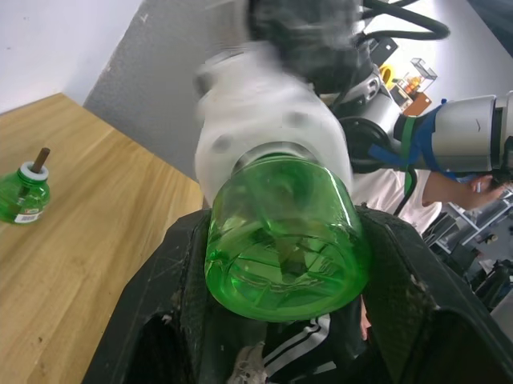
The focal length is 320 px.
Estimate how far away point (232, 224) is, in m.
0.080
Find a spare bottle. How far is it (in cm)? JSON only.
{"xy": [22, 190], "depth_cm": 27.9}
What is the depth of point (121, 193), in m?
0.432
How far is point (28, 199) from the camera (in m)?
0.284
